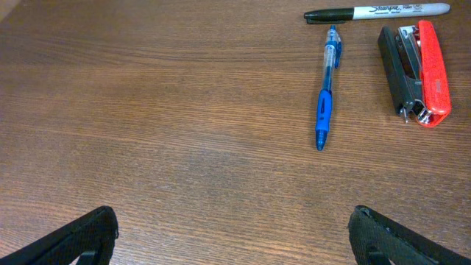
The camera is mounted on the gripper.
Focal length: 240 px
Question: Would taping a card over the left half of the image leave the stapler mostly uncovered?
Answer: yes

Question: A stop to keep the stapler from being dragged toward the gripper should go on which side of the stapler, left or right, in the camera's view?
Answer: left

